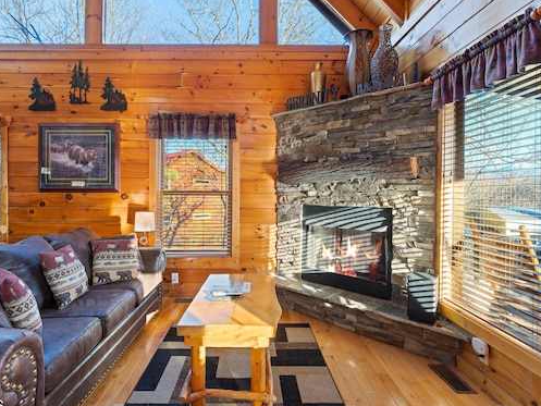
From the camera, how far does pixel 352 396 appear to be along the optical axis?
205 cm

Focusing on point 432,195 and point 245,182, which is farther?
point 245,182

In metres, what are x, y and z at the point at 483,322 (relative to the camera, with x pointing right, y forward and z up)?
(1.45, 2.23, -0.81)

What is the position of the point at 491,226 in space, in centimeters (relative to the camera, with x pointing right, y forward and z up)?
(149, 220, -16)

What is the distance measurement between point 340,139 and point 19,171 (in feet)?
12.7

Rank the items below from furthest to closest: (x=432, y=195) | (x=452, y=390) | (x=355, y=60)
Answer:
(x=355, y=60) > (x=432, y=195) > (x=452, y=390)

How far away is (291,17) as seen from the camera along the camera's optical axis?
3.89 meters

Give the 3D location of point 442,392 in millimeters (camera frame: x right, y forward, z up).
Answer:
(1120, 2141, -1237)

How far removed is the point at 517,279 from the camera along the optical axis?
201cm

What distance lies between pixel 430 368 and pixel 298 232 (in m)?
1.78

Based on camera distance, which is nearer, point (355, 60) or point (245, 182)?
point (355, 60)

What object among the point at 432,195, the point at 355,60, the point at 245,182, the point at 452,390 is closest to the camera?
the point at 452,390

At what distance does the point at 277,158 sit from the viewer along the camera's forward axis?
12.6 feet

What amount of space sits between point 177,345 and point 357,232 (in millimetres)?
2003

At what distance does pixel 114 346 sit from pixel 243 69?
3.22 meters

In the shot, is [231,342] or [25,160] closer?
[231,342]

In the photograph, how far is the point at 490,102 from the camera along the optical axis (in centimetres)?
218

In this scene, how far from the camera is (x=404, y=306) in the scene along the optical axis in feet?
9.41

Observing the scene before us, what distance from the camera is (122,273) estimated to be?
9.30 ft

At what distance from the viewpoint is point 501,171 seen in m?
2.12

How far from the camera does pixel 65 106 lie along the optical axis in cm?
370

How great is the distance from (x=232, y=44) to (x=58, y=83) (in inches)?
87.4

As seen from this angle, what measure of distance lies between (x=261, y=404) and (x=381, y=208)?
200cm
